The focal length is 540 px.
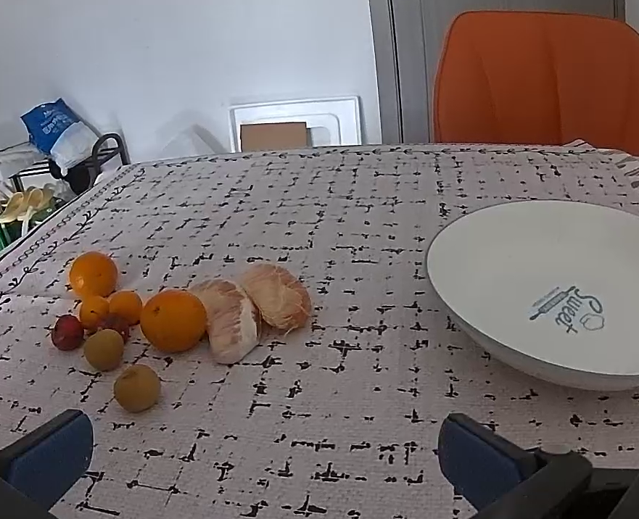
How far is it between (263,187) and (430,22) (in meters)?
1.366

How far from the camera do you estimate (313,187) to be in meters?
0.562

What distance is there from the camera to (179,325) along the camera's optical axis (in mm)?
328

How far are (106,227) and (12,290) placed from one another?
0.132 meters

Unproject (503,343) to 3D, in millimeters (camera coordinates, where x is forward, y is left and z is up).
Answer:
(258, -93, -41)

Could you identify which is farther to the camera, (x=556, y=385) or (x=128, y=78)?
(x=128, y=78)

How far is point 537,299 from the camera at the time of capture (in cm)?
34.7

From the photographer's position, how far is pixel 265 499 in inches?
9.22

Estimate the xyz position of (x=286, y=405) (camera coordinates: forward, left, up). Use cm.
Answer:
(29.0, 1.7, -8.0)

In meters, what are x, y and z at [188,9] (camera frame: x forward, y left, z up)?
(1.760, 0.450, 0.903)

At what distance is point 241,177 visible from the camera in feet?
2.037

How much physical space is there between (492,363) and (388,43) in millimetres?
1622

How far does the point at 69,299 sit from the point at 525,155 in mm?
510

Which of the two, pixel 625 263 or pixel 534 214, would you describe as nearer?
pixel 625 263

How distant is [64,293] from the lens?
422 mm

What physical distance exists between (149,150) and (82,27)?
579 millimetres

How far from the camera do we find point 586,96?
2.748 feet

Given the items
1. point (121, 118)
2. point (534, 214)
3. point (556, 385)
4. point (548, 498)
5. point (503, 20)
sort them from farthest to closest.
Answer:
1. point (121, 118)
2. point (503, 20)
3. point (534, 214)
4. point (556, 385)
5. point (548, 498)

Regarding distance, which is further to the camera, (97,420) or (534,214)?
(534,214)

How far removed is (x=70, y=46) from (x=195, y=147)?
28.10 inches

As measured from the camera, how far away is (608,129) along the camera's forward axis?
83.3 cm

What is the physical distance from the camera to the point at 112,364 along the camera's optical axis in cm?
32.7

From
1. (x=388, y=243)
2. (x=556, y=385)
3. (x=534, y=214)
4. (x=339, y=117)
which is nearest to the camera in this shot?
(x=556, y=385)
